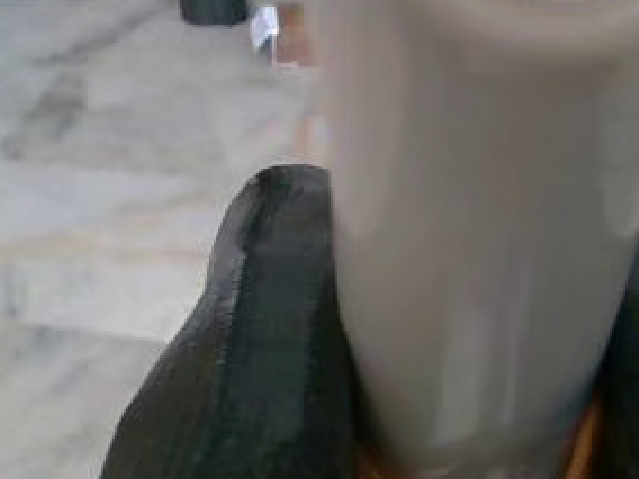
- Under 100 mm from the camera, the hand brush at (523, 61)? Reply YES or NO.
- YES
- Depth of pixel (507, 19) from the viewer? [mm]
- roughly 65 mm
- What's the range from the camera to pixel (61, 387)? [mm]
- roughly 1070 mm
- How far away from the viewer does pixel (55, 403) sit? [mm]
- roughly 1055 mm
